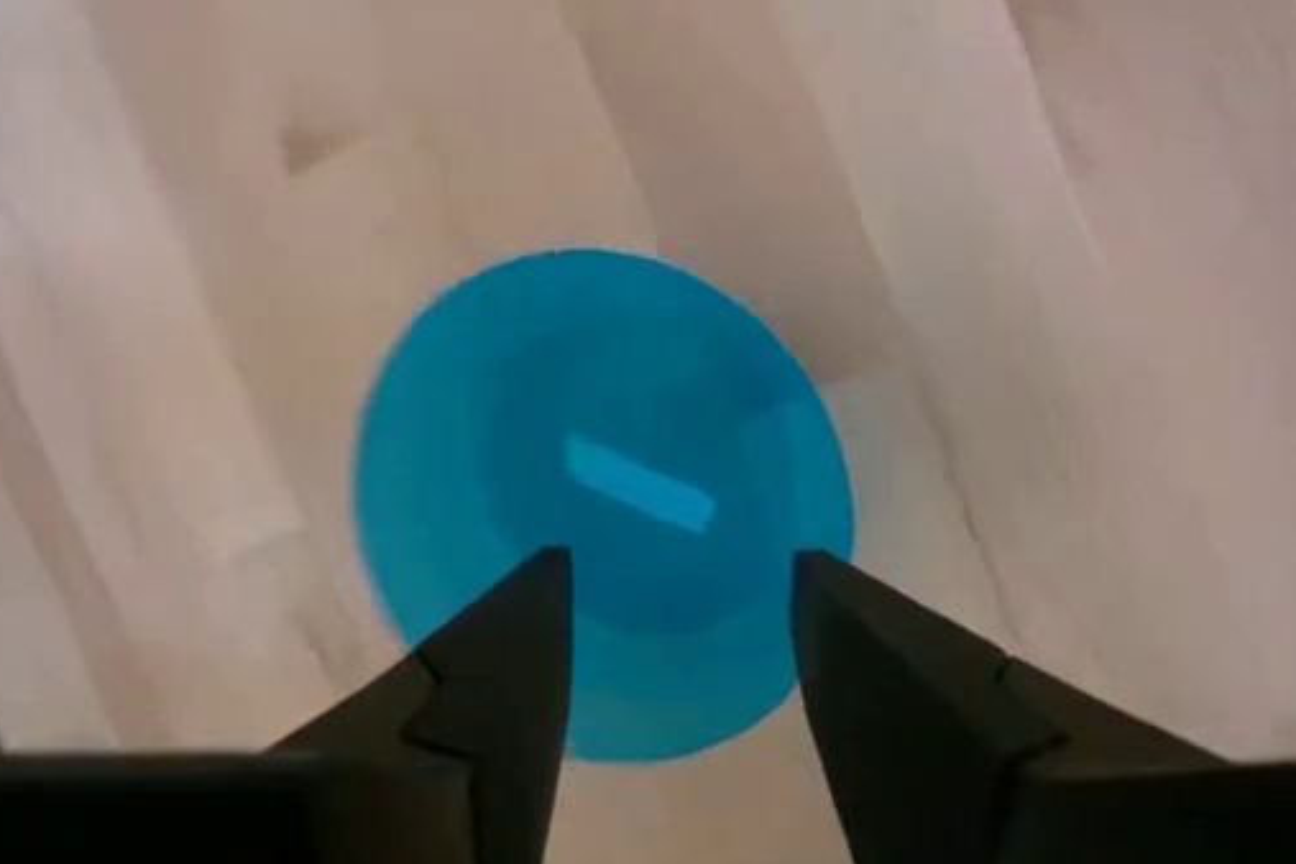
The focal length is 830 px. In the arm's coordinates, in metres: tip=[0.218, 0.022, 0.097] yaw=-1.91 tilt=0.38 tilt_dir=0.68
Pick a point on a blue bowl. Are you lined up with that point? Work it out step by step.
Blue bowl: pixel (686, 420)
Going straight down, the gripper lands at: (787, 467)
Gap right in the picture: about -0.024 m
Gap up in the picture: about 0.010 m
Picture right, in the arm's axes = (cos(yaw), sin(yaw)) = (cos(-1.91), sin(-1.91)) = (-0.333, -0.943)
Picture up, in the arm's axes = (-sin(yaw), cos(yaw)) = (0.943, -0.333)
Move = gap right * picture right + gap up * picture up = -0.024 * (-0.333, -0.943) + 0.010 * (0.943, -0.333) = (0.017, 0.019) m
Target = tip + move = (0.218, 0.022) + (0.017, 0.019) = (0.235, 0.041) m
Distance to move = sqrt(0.017^2 + 0.019^2) = 0.025 m
Lined up (within 0.02 m)? 0.025 >= 0.02, so no
